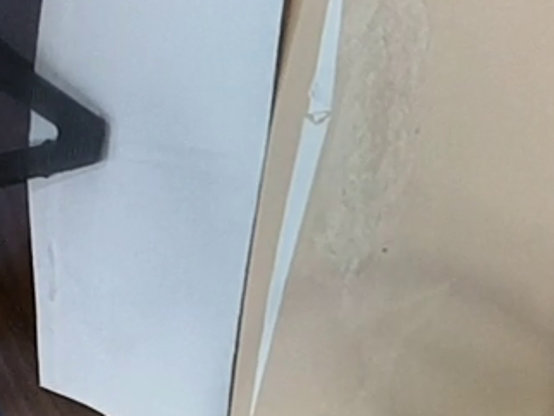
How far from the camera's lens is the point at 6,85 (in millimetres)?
177

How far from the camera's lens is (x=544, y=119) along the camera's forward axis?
104 millimetres

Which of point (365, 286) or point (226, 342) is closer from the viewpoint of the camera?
point (365, 286)

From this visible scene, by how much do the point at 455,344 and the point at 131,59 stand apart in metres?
0.131

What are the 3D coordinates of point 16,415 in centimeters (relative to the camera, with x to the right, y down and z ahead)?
(-13.8, 10.8, 27.3)

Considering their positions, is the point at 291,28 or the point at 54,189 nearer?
the point at 291,28

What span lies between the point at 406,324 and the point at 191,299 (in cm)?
7.2

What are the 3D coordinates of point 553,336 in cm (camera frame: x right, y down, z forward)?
(5.0, 2.5, 9.8)

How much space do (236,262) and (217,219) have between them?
1.4 cm

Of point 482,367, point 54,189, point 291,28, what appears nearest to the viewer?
point 482,367

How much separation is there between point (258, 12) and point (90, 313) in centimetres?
11.6

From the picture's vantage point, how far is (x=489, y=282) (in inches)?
4.27

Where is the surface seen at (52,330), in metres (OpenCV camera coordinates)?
(-0.087, 0.047, 0.211)

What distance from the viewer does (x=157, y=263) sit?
7.04 inches

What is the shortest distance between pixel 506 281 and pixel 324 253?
4.6 centimetres

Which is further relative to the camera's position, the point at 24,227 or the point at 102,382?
the point at 24,227

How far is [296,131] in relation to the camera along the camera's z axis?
15.1 centimetres

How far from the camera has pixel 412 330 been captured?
119 millimetres

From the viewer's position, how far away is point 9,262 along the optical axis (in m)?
0.296

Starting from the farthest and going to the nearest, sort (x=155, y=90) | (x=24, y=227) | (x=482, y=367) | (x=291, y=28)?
(x=24, y=227) → (x=155, y=90) → (x=291, y=28) → (x=482, y=367)

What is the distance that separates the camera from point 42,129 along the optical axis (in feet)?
0.608

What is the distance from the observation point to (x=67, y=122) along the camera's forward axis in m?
0.182

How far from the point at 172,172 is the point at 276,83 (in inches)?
1.70
